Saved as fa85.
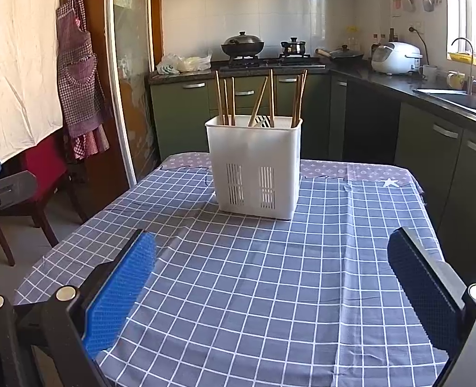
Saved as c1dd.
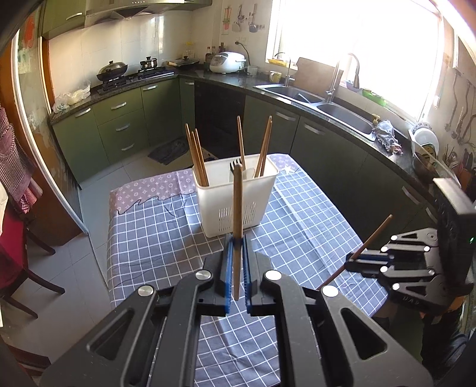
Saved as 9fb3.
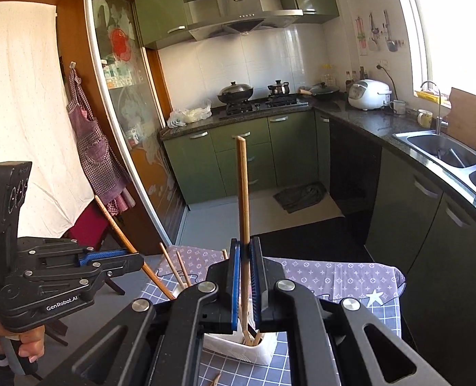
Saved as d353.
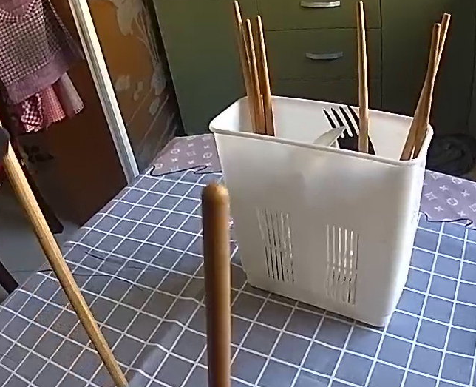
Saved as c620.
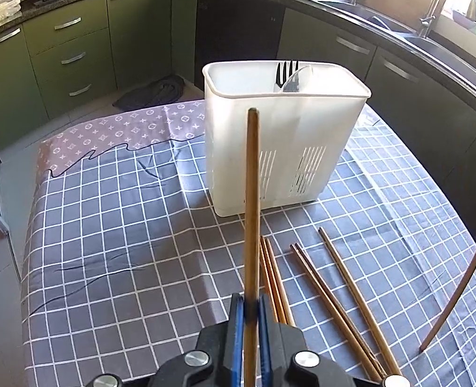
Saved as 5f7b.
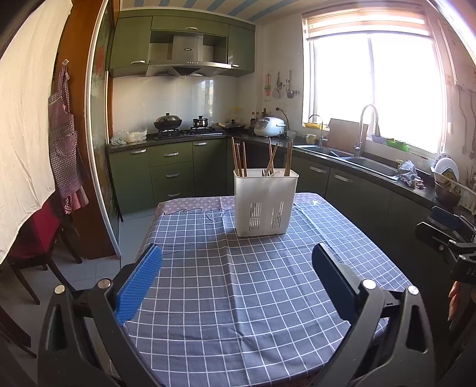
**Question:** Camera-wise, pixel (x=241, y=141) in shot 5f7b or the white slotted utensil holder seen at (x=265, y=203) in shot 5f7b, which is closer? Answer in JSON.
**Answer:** {"result": "white slotted utensil holder seen at (x=265, y=203) in shot 5f7b"}

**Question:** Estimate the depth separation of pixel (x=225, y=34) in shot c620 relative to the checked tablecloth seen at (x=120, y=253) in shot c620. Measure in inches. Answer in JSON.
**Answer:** {"result_in": 39.1}

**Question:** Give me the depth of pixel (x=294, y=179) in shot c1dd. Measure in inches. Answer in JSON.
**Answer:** {"result_in": 21.7}

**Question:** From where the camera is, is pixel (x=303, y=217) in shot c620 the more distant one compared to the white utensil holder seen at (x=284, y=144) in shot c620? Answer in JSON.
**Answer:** {"result": true}

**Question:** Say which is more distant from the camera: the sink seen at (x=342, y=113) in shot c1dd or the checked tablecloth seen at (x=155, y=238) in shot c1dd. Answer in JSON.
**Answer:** {"result": "sink"}

